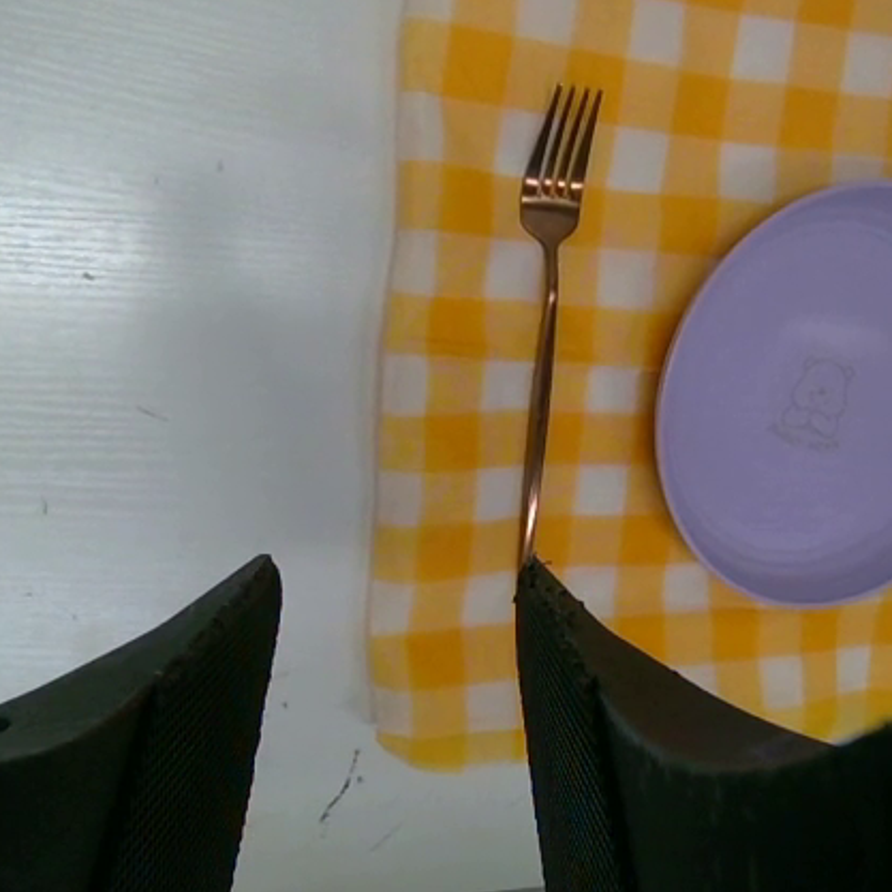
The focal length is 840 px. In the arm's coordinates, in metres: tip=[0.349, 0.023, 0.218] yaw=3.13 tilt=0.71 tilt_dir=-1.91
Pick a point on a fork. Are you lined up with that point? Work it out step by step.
Fork: at (557, 170)
Spot straight below the gripper: (279, 412)
Gap right in the image ≈ 0.114 m
Gap up in the image ≈ 0.098 m
Image right, in the arm's axes = (cos(yaw), sin(yaw)) = (cos(3.13), sin(3.13)) = (-1.000, 0.012)
Image up, in the arm's axes = (-sin(yaw), cos(yaw)) = (-0.012, -1.000)
Move = gap right * image right + gap up * image up = 0.114 * (-1.000, 0.012) + 0.098 * (-0.012, -1.000) = (-0.115, -0.097) m
Goal = tip + move = (0.349, 0.023) + (-0.115, -0.097) = (0.234, -0.074) m
Distance to move = sqrt((-0.115)^2 + (-0.097)^2) = 0.150 m
Lined up (within 0.02 m)? 0.150 >= 0.02, so no
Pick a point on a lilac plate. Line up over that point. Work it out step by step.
Lilac plate: at (846, 366)
Spot straight below the gripper: (279, 412)
Gap right in the image ≈ 0.271 m
Gap up in the image ≈ 0.015 m
Image right, in the arm's axes = (cos(yaw), sin(yaw)) = (cos(3.13), sin(3.13)) = (-1.000, 0.012)
Image up, in the arm's axes = (-sin(yaw), cos(yaw)) = (-0.012, -1.000)
Move = gap right * image right + gap up * image up = 0.271 * (-1.000, 0.012) + 0.015 * (-0.012, -1.000) = (-0.271, -0.012) m
Goal = tip + move = (0.349, 0.023) + (-0.271, -0.012) = (0.078, 0.011) m
Distance to move = sqrt((-0.271)^2 + (-0.012)^2) = 0.271 m
Lined up already (within 0.02 m)? 0.271 >= 0.02, so no
